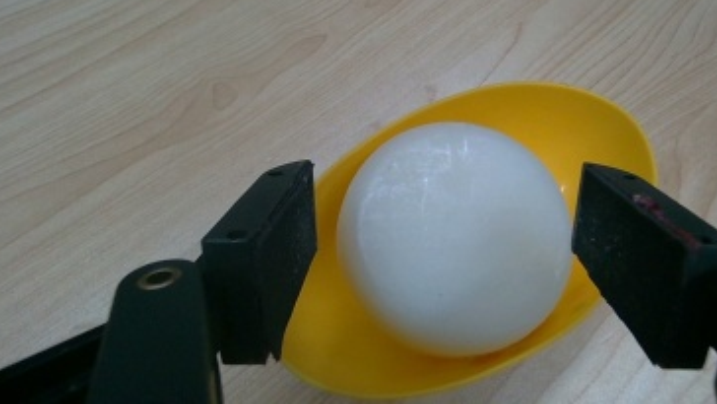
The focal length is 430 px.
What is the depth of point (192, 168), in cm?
18.3
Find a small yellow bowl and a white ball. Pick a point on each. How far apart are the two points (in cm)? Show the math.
Small yellow bowl: at (341, 353), depth ≈ 11.4 cm
White ball: at (454, 229), depth ≈ 11.0 cm
Offset across the image ≈ 4.5 cm
Depth offset = 11.4 − 11.0 = 0.4 cm
Straight-line distance = √(offset across the image² + depth offset²) = √(4.5² + 0.4²) = 4.5 cm
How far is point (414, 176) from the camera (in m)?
0.12
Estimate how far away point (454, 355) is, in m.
0.11
